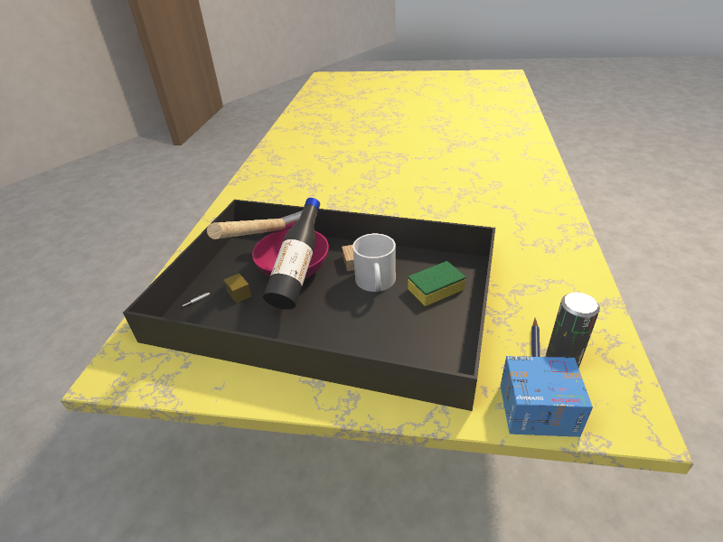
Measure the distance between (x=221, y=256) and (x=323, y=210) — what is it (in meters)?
0.251

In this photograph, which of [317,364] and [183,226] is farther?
[183,226]

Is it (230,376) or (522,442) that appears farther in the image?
(230,376)

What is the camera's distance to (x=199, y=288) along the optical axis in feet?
3.163

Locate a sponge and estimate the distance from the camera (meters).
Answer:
(436, 283), 0.887 meters

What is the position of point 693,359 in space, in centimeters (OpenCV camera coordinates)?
(113.0, 30.0, 159.3)

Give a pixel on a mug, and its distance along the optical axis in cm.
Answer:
(374, 266), 87.6 cm

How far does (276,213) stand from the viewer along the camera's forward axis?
1.091m

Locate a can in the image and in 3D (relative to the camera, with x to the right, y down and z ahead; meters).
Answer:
(573, 326), at (0.310, 0.081, 0.684)

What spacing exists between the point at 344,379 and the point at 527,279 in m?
0.436

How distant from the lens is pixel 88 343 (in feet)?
5.895

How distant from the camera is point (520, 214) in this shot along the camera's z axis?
113.0 centimetres

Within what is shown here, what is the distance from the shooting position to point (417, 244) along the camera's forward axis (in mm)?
1032

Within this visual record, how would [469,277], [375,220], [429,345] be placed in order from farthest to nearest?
[375,220], [469,277], [429,345]

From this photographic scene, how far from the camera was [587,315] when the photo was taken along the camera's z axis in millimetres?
668

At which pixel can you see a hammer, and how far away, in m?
(251, 227), 0.823 m

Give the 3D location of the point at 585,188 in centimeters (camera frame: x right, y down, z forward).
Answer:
(121.3, -44.8, 253.8)

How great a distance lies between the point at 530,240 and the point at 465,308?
28.1 cm

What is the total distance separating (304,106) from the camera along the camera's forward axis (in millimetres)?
1825

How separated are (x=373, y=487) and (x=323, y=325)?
673 millimetres

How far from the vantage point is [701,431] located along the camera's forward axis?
1.382 meters
